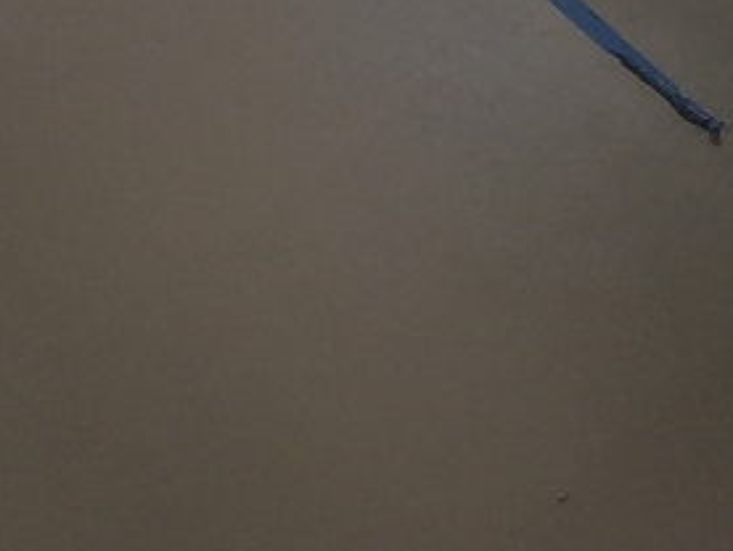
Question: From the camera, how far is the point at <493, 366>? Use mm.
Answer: 446

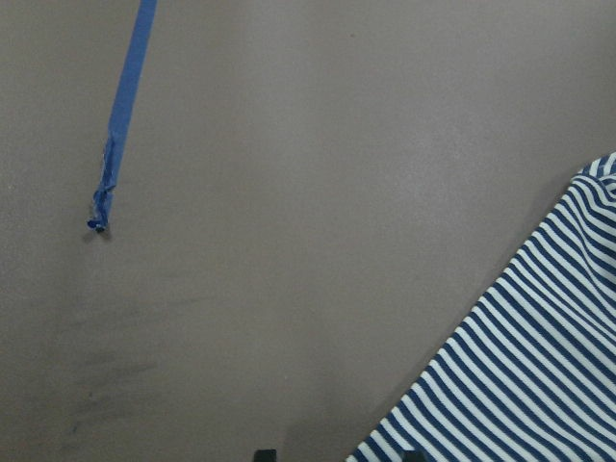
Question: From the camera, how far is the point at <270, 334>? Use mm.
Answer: 182

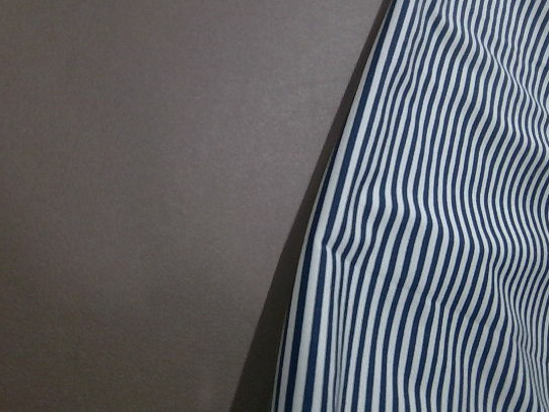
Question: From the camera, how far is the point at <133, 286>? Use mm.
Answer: 153

